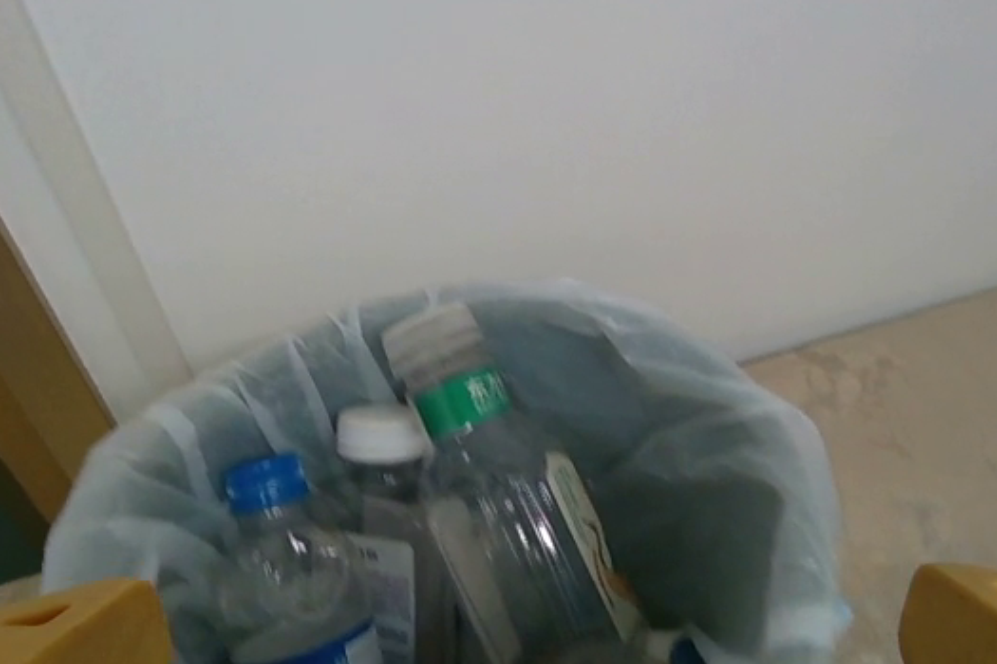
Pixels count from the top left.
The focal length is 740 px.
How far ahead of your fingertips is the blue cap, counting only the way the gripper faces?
Roughly 16.4 cm
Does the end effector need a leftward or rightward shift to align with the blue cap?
Left
